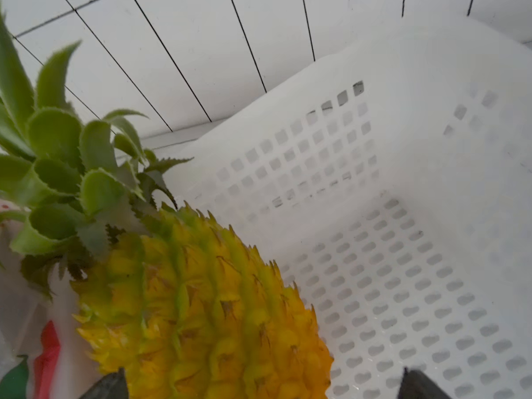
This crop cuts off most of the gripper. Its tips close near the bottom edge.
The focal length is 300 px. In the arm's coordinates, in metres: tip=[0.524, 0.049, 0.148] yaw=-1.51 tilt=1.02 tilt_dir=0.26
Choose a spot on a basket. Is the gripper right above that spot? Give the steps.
Basket: pixel (468, 208)
Spot straight below the gripper: (286, 392)
Gap right in the picture ≈ 0.108 m
Gap up in the picture ≈ 0.099 m
Picture right, in the arm's axes = (cos(yaw), sin(yaw)) = (cos(-1.51), sin(-1.51)) = (0.061, -0.998)
Picture up, in the arm's axes = (-sin(yaw), cos(yaw)) = (0.998, 0.061)
Move = gap right × picture right + gap up × picture up = 0.108 × (0.061, -0.998) + 0.099 × (0.998, 0.061) = (0.105, -0.102) m
Target = tip + move = (0.524, 0.049) + (0.105, -0.102) = (0.629, -0.053) m
Distance to move = √(0.105² + (-0.102)²) = 0.146 m
Lined up (within 0.02 m)? 0.146 ≥ 0.02, so no
